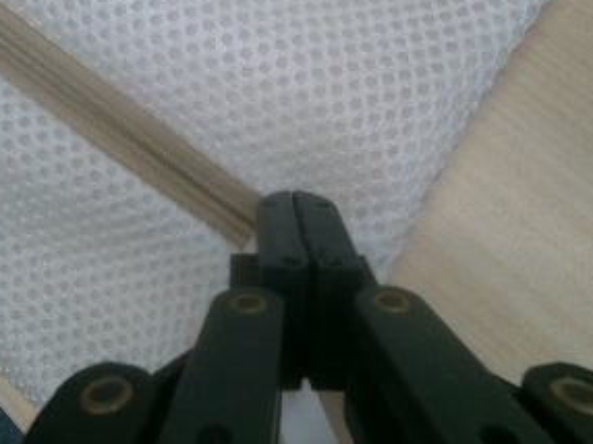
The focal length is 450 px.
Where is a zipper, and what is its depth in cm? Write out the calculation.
Location: (69, 98)
Edge pixels: (41, 103), (74, 59)
Size in the image = √((74 − 41)² + (103 − 59)²) = 55 px
Physical size ≈ 1.2 cm
Distance from the camera = focal length × physical size ÷ size in the image = 450 × 1.2 ÷ 55 = 9.8 cm
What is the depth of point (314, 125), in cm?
9.5
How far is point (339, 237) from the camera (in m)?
0.077
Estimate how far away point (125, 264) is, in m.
0.096
